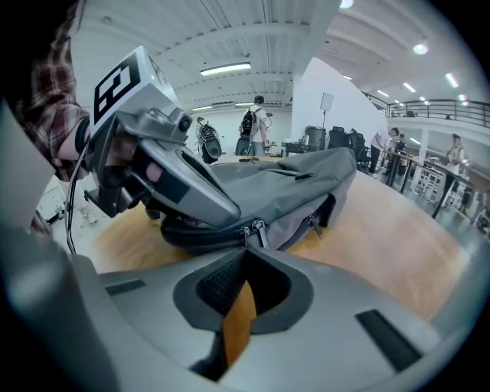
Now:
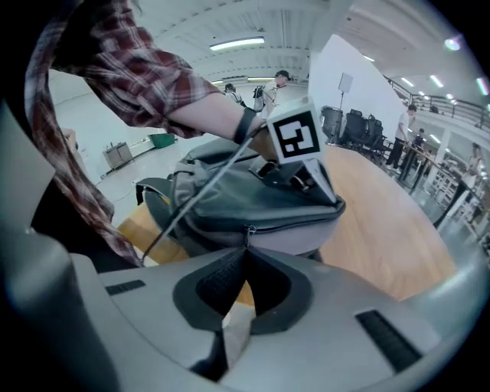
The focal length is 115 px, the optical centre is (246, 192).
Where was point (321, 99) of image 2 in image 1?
[304, 120]
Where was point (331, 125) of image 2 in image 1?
[315, 144]
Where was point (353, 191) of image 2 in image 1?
[353, 201]
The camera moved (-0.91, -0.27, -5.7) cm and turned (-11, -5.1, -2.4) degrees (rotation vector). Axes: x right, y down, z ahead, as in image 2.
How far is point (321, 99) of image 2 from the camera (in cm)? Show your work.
Match in image 1: (304, 120)
Lens distortion: too large to triangulate
Depth by eye ~ 216.1 cm
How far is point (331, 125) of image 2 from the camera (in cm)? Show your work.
Match in image 1: (315, 144)
Lens distortion: too large to triangulate
Depth by eye ~ 236.8 cm
